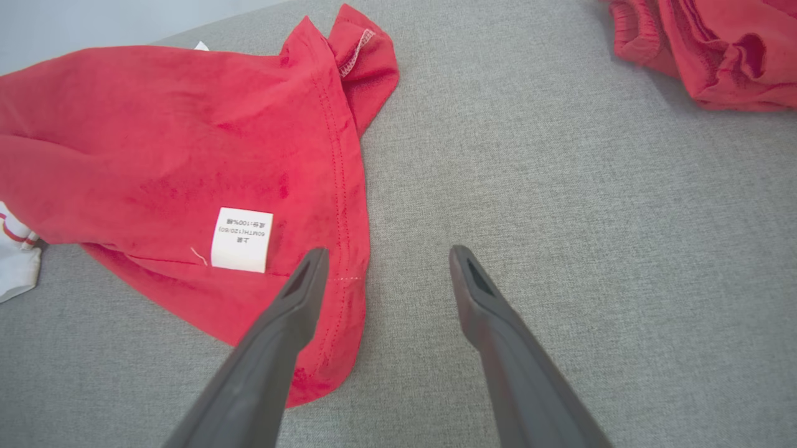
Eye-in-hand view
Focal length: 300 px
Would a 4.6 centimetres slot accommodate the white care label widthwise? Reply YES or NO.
YES
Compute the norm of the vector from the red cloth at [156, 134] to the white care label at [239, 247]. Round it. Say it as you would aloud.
twelve centimetres
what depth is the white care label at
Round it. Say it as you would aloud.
fifteen centimetres
